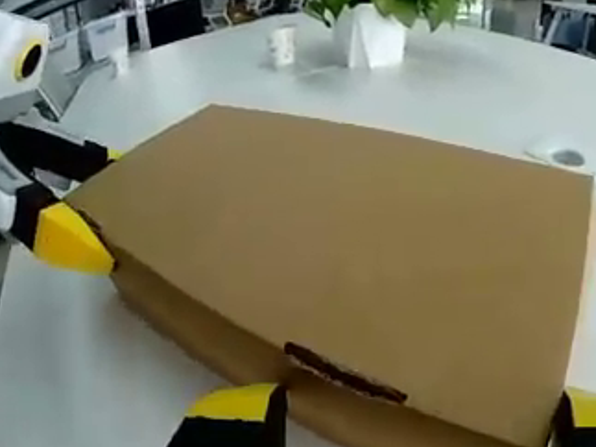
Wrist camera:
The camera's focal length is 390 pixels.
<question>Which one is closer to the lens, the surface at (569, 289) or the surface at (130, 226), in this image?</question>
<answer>surface at (569, 289)</answer>
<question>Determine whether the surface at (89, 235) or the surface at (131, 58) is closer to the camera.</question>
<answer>surface at (89, 235)</answer>
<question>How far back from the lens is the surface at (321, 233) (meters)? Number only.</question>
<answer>0.152</answer>
